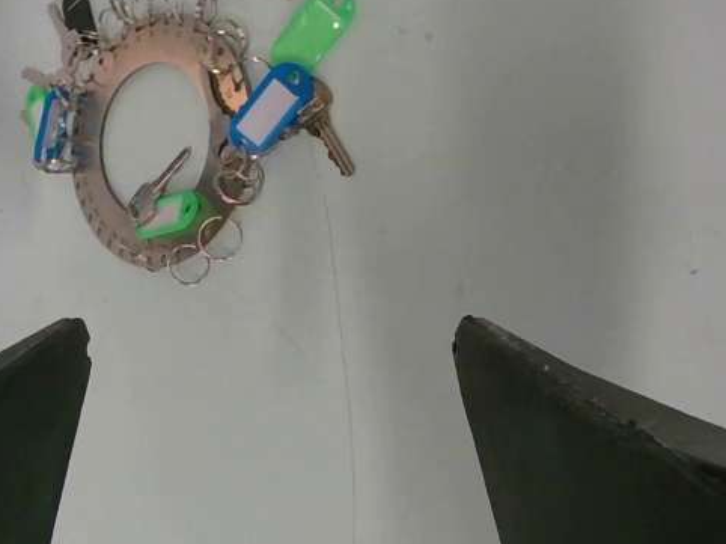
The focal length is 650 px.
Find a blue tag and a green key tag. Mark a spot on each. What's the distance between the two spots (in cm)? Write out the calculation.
Blue tag: pixel (283, 92), depth ≈ 30.2 cm
Green key tag: pixel (318, 24), depth ≈ 29.7 cm
Gap across the image ≈ 3.4 cm
Depth gap = 30.2 - 29.7 = 0.5 cm
Straight-line distance = √(gap across the image² + depth gap²) = √(3.4² + 0.5²) = 3.4 cm
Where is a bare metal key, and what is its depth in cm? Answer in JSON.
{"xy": [142, 208], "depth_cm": 36.9}
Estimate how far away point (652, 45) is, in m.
0.231
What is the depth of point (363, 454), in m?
0.298
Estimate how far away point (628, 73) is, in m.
0.236
